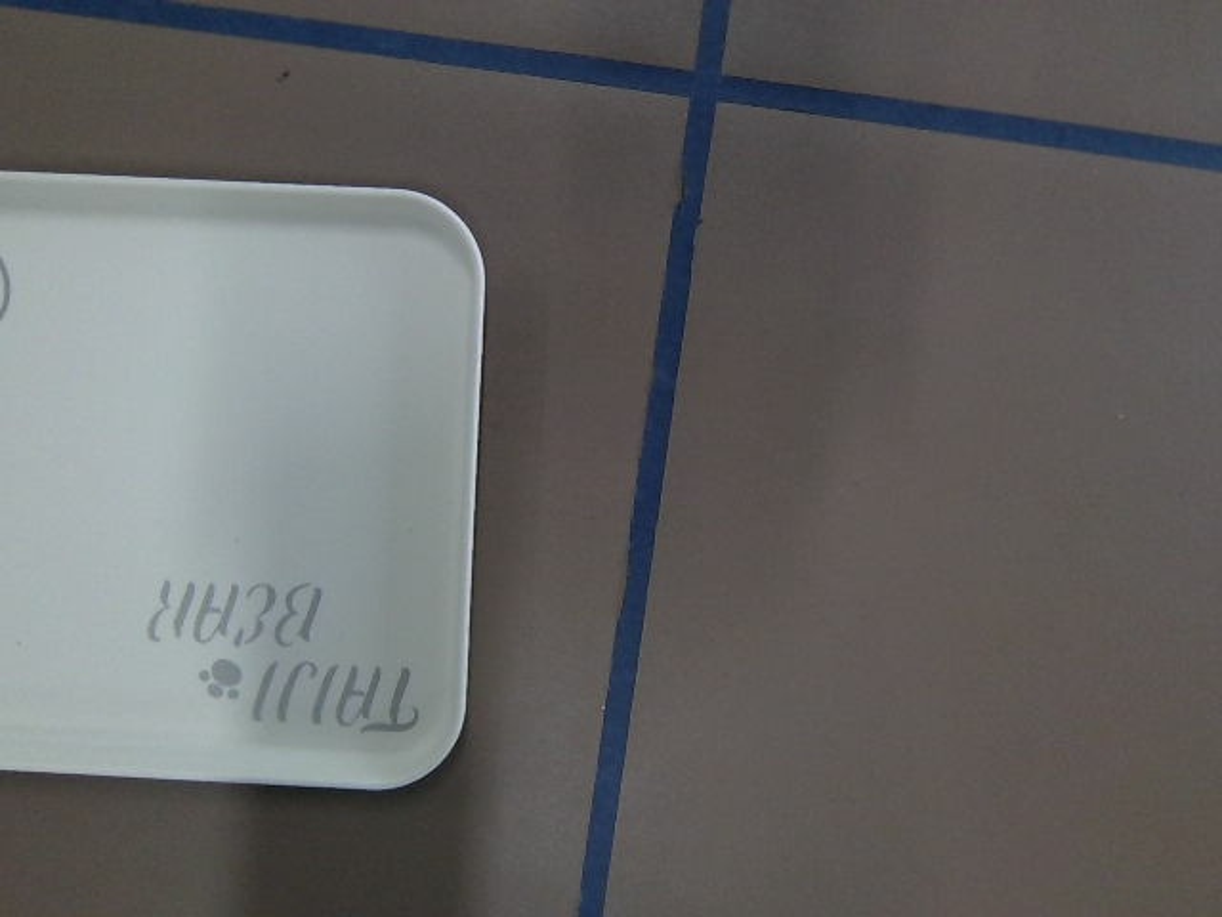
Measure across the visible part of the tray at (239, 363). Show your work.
Actual size ≈ 22.6 cm
Opposite edges: (217, 779), (244, 184)
Size in pixels = sqrt((244 - 217)^2 + (779 - 184)^2) = 596 px
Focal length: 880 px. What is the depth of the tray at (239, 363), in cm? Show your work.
Depth = focal length * actual size / size in pixels = 880 * 22.6 / 596 = 33.4 cm
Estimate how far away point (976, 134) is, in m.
0.338
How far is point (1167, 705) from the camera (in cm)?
34.4
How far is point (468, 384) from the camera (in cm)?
33.5
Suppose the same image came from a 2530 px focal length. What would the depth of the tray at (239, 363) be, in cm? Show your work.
Depth = focal length * actual size / size in pixels = 2530 * 22.6 / 596 = 95.9 cm
